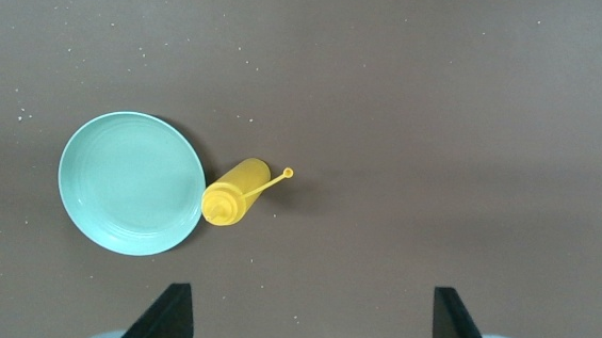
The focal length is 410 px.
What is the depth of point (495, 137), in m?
0.555
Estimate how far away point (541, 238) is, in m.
0.576
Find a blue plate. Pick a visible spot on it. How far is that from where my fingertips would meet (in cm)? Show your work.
Where the fingertips would meet: at (316, 295), depth ≈ 16.4 cm
Blue plate: at (131, 173), depth ≈ 56.5 cm
Forward = object depth - fingertip depth = 56.5 - 16.4 = 40.1 cm
Right of the fingertips ≈ -28.1 cm
Down from the fingertips ≈ -2.2 cm
Total distance = √(forward² + right² + down²) = √(40.1² + (-28.1)² + (-2.2)²) = 49.0 cm
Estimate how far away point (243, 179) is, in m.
0.449
